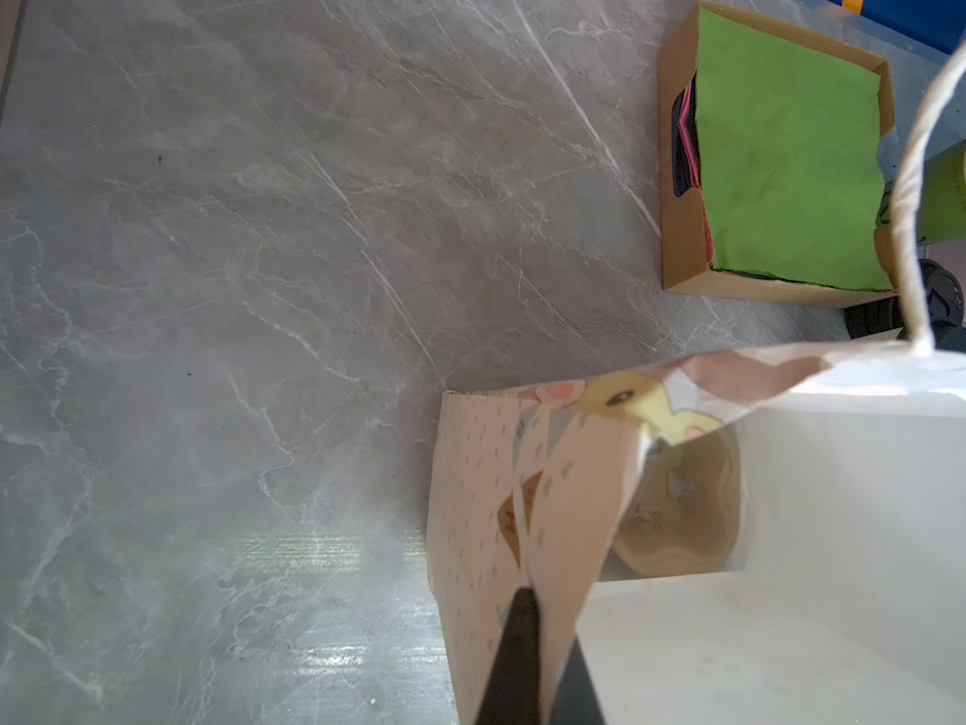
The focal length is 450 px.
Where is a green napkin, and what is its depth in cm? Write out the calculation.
Position in the image: (785, 117)
Opposite edges: (784, 40), (797, 281)
Size in pixels = sqrt((797 - 784)^2 + (281 - 40)^2) = 241 px
Actual size: about 19.4 cm
Depth = focal length * actual size / size in pixels = 450 * 19.4 / 241 = 36.2 cm
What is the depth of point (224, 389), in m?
0.28
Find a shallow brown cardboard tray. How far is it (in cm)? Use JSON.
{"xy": [687, 274], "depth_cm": 34.9}
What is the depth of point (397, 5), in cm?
33.6
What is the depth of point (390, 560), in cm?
29.7
